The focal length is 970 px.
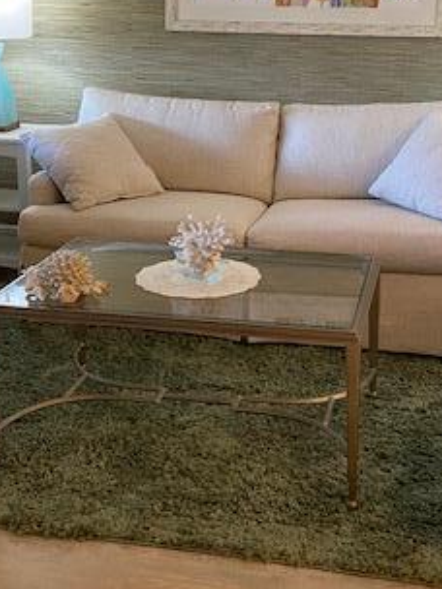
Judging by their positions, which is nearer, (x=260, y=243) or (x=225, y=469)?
(x=225, y=469)

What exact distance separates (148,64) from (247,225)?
4.09 ft

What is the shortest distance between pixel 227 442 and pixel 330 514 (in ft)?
1.55

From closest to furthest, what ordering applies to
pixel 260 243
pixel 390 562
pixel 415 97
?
pixel 390 562 → pixel 260 243 → pixel 415 97

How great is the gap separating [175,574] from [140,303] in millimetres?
748

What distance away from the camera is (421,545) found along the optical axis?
250 cm

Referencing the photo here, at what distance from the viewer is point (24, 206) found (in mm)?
4322

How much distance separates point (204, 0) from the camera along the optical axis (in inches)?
172

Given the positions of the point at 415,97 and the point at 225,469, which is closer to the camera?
the point at 225,469

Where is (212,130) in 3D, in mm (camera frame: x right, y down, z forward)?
(-38, -712, 4159)

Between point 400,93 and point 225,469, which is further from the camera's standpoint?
point 400,93

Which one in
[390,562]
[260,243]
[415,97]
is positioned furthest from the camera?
[415,97]

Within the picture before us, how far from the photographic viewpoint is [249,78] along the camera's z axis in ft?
14.6

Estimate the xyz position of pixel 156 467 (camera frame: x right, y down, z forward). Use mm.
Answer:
(-187, 493, 2852)

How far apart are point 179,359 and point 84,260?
816 mm

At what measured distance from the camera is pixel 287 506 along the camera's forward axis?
2666 mm

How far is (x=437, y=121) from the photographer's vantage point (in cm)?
380

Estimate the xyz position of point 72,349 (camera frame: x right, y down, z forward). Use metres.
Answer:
(-0.55, 0.20, 3.66)

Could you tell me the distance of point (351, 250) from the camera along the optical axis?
11.6ft

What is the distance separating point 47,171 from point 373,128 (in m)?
1.37

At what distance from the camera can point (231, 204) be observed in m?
3.91

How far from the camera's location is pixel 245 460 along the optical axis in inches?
114

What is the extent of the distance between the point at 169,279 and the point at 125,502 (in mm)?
663
